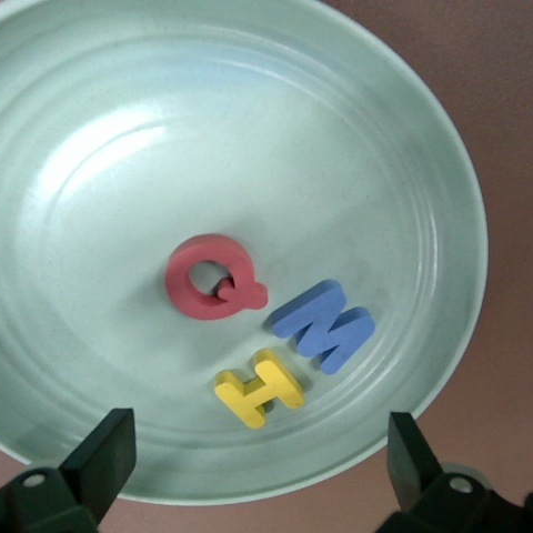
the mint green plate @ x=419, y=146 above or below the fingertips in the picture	above
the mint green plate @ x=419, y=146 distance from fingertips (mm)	118
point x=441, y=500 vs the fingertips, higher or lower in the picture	lower
